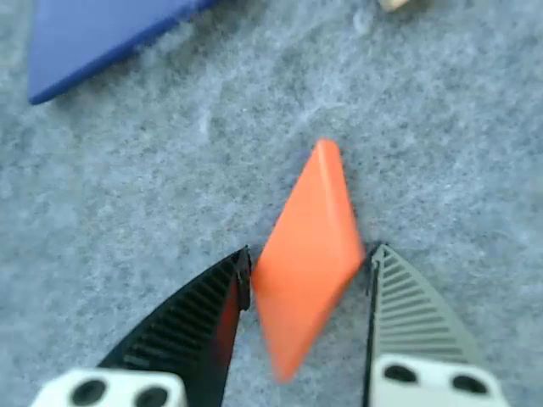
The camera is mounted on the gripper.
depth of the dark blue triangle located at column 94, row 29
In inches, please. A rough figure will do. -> approximately 4 inches
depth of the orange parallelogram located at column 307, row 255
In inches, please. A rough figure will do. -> approximately 4 inches
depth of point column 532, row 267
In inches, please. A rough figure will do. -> approximately 5 inches
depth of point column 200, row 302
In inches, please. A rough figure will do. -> approximately 4 inches
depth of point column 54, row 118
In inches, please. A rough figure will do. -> approximately 4 inches
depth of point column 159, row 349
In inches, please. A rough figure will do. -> approximately 3 inches
